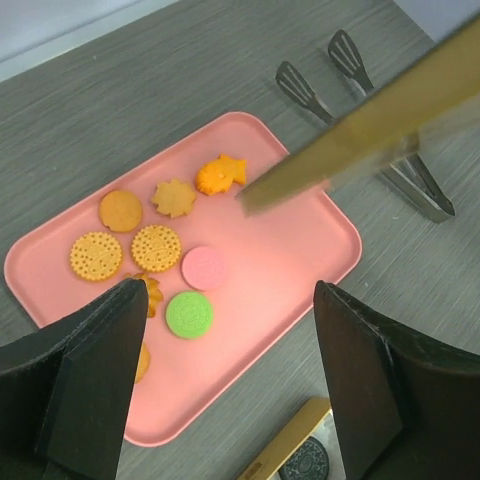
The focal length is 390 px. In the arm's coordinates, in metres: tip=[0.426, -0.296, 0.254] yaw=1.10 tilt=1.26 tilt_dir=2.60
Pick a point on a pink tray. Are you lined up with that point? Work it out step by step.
Pink tray: at (302, 242)
Going straight down, the gripper lands at: (178, 353)
Error right in the picture ≈ 0.127 m
Error up in the picture ≈ 0.117 m
Picture right, in the arm's axes = (cos(yaw), sin(yaw)) = (cos(1.10), sin(1.10)) = (0.454, 0.891)
Picture up, in the arm's axes = (-sin(yaw), cos(yaw)) = (-0.891, 0.454)
Move = error right × picture right + error up × picture up = 0.127 × (0.454, 0.891) + 0.117 × (-0.891, 0.454) = (-0.047, 0.166) m
New position = tip + move = (0.426, -0.296) + (-0.047, 0.166) = (0.379, -0.130) m
Distance to move = √((-0.047)² + 0.166²) = 0.173 m
Lined up (within 0.02 m)? 0.173 ≥ 0.02, so no
